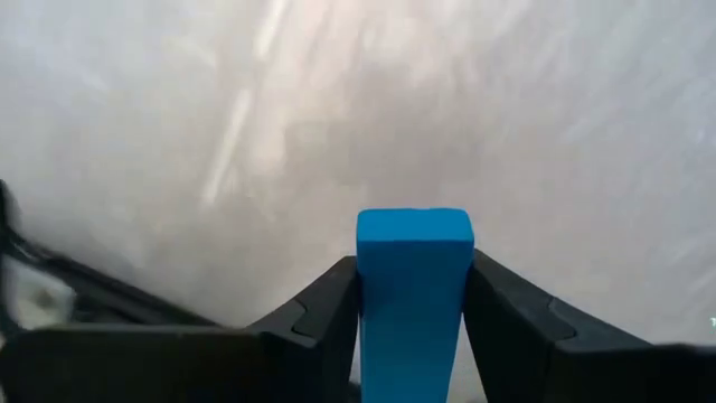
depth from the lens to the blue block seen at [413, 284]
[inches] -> 3.6 inches
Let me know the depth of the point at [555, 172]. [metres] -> 0.177 metres
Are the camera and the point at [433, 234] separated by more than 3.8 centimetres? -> yes
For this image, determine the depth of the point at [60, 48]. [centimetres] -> 16.3 centimetres
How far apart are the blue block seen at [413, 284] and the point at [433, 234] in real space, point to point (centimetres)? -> 1.4 centimetres
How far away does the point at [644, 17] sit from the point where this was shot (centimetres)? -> 15.5 centimetres
